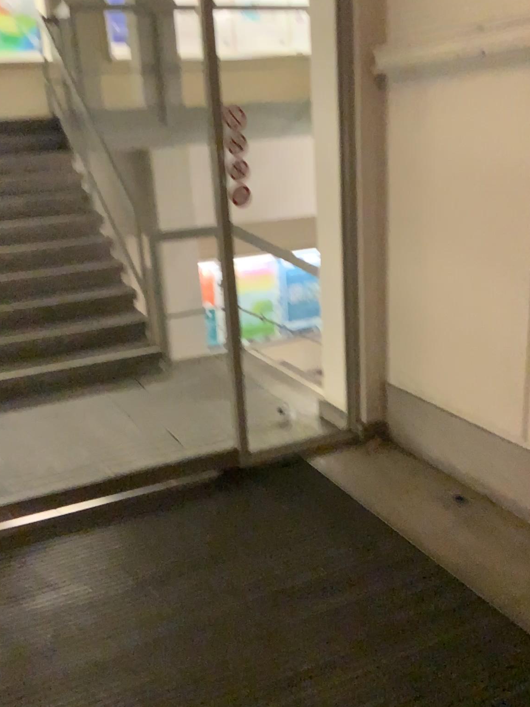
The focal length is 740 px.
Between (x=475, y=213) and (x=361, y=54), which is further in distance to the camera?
(x=361, y=54)

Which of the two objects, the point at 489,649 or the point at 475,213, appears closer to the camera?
the point at 489,649

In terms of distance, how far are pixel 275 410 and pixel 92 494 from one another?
3.87 ft

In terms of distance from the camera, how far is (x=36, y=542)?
3.05m

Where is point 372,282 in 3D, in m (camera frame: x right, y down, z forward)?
(0.51, -0.34, 3.53)

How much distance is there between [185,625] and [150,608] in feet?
0.57

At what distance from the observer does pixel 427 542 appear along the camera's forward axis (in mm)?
2808

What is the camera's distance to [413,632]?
2.32 m

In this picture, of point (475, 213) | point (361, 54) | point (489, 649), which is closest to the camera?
point (489, 649)

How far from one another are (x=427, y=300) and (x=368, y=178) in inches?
25.0

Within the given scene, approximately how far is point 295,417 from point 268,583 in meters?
1.53

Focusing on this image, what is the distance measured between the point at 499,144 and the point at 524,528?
4.87 ft

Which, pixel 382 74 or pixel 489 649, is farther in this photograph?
pixel 382 74

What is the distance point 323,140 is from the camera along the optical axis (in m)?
3.47

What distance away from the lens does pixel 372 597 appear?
99.0 inches

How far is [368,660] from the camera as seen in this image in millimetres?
2210

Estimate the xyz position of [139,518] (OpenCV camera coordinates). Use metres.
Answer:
(-0.54, 0.72, 3.20)

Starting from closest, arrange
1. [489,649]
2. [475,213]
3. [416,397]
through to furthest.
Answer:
[489,649], [475,213], [416,397]

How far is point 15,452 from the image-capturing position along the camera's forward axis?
3848 mm

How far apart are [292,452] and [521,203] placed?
5.56ft

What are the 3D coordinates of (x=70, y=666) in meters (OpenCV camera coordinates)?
(-0.61, 0.98, 2.30)

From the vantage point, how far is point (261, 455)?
3.68 meters

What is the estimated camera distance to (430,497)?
318 centimetres
